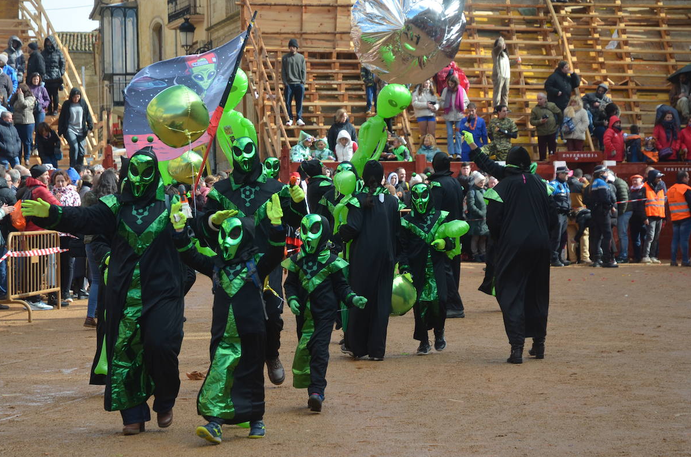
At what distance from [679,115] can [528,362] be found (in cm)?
1719

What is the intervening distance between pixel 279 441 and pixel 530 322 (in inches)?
149

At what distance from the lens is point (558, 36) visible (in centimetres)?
2809

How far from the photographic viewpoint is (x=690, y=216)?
65.7 feet

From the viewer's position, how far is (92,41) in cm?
5708

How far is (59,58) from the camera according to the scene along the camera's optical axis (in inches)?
904

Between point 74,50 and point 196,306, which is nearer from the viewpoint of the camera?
point 196,306

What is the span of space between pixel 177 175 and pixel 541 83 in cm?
1976

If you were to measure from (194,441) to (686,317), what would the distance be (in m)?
8.12

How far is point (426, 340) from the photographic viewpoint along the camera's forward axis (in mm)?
10377

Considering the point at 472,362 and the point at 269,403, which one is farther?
the point at 472,362

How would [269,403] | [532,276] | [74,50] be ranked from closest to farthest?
[269,403] < [532,276] < [74,50]

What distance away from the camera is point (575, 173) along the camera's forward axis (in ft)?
68.3

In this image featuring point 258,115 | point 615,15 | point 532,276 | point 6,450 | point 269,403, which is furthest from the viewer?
point 615,15

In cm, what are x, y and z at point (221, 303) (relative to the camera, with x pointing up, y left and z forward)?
(-48, 79, 674)

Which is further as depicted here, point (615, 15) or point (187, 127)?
point (615, 15)

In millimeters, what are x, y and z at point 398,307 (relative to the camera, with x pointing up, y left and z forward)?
(-745, -499, 9970)

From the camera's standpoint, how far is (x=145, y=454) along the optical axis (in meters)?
6.31

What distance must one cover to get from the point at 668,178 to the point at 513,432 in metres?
16.8

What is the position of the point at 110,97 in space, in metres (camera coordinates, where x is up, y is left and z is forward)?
(5.98, 10.76, 47.92)

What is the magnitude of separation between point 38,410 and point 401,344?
4.36 meters

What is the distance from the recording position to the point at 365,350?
983 centimetres

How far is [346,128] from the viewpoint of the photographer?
20.2 m
